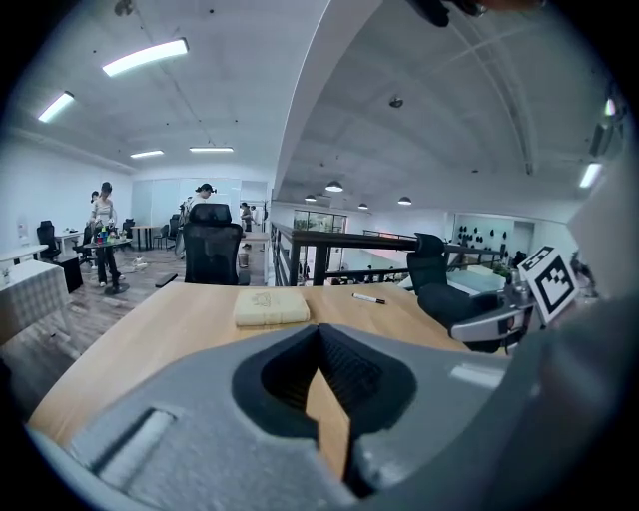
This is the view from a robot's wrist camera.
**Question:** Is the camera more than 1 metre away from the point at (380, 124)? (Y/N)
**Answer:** Y

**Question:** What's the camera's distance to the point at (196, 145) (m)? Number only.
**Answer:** 3.0

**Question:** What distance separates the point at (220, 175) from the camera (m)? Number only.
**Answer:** 4.0

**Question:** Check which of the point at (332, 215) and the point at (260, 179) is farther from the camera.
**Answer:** point at (332, 215)

